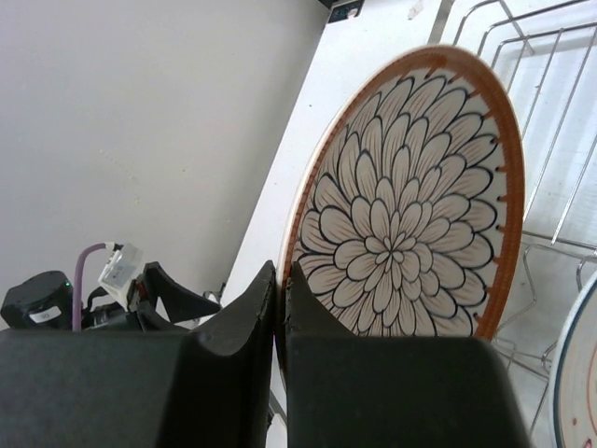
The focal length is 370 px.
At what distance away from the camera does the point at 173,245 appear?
2.831ft

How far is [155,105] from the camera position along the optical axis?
0.735m

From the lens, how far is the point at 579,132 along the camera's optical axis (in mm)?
330

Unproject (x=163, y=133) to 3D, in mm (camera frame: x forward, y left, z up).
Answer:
(762, 283, 200)

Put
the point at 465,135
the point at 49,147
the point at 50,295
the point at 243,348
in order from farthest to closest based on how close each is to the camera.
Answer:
the point at 49,147 → the point at 50,295 → the point at 465,135 → the point at 243,348

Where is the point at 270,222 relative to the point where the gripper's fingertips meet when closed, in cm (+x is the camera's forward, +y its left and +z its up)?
(61.8, 5.4, 3.1)

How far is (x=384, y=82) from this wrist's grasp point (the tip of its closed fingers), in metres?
0.096

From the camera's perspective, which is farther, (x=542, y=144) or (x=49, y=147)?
(x=49, y=147)

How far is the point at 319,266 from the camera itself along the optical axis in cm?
17.9

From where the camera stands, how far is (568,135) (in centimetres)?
33.6

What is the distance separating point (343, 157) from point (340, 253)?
0.048 metres

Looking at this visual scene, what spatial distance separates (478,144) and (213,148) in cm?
68.7

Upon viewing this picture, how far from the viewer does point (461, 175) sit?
0.229m

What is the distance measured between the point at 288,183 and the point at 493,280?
20.98 inches

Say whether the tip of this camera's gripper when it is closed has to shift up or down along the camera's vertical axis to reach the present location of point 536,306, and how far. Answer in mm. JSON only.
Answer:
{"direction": "down", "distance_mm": 53}

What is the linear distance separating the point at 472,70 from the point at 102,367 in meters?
0.211

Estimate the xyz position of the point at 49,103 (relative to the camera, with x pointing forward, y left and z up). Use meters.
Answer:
(0.648, 0.446, 0.227)

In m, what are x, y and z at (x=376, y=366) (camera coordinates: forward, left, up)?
(0.032, -0.007, -0.012)

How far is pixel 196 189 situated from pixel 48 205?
0.291 metres

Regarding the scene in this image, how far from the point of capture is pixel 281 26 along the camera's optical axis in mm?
797

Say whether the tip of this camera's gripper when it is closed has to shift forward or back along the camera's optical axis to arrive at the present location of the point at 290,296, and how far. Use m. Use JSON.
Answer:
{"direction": "back", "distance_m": 0.043}

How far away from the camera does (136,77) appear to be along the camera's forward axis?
701mm

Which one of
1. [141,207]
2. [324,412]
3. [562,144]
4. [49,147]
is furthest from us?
[141,207]

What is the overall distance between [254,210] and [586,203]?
716 millimetres

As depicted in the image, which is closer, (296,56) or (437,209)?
(437,209)

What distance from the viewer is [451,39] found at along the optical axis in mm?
481

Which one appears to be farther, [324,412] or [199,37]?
[199,37]
